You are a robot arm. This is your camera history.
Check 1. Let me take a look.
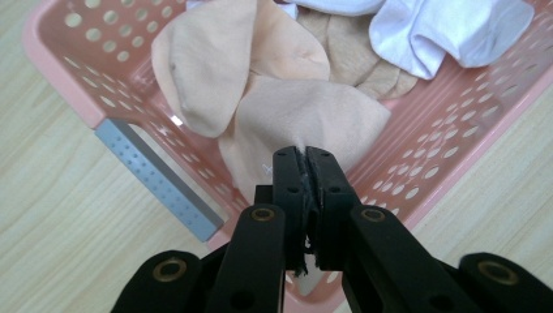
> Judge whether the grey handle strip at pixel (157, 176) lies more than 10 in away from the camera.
No.
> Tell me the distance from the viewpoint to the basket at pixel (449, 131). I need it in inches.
6.7 in.
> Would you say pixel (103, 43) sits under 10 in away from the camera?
Yes.
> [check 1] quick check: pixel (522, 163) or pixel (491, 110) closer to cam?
Pixel (491, 110).
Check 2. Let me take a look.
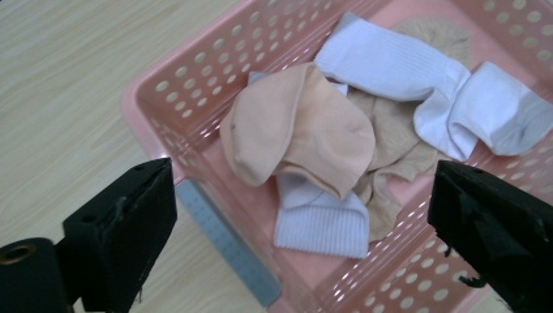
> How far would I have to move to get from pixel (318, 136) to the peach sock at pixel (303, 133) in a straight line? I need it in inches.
0.5 in.
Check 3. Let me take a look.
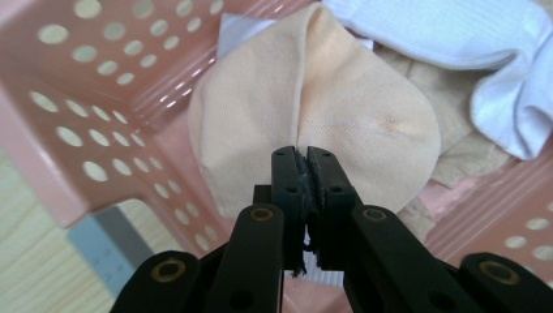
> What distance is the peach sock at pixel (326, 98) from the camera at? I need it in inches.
4.6 in.
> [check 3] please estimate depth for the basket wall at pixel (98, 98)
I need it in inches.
5.3 in.
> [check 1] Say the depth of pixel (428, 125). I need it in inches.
8.1 in.
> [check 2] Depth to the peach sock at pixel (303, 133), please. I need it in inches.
7.8 in.
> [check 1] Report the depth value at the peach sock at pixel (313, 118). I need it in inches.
5.8 in.
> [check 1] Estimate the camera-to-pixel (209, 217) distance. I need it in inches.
5.5 in.
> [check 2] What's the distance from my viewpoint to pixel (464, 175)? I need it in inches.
3.1 in.
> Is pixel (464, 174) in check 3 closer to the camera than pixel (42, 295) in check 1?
Yes.
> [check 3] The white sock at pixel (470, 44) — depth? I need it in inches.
5.8 in.
